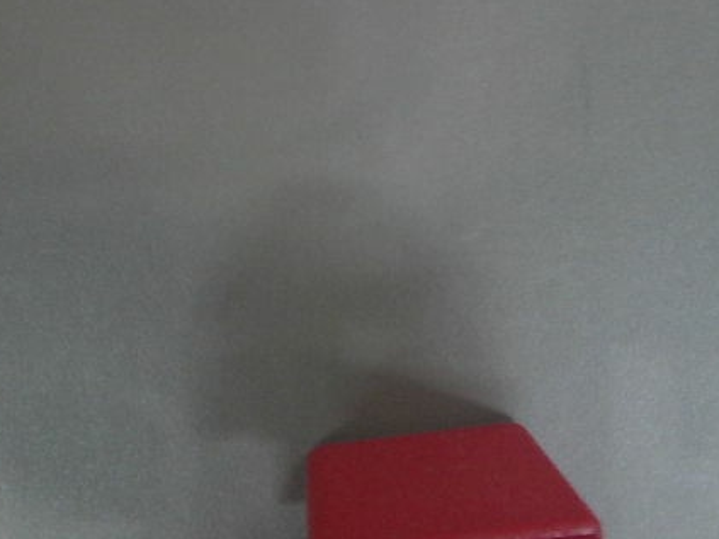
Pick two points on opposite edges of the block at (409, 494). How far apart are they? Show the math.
Actual size ≈ 5.0 cm
Endpoints: (306, 494), (578, 494)
Apparent size = 578 - 306 = 272 px
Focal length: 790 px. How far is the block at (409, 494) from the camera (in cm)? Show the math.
Depth = focal length * actual size / apparent size = 790 * 5.0 / 272 = 14.5 cm
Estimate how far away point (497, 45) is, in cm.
18.0
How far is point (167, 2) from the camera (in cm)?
16.9
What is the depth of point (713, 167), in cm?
18.8
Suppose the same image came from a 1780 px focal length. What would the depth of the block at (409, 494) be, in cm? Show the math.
Depth = focal length * actual size / apparent size = 1780 * 5.0 / 272 = 32.7 cm
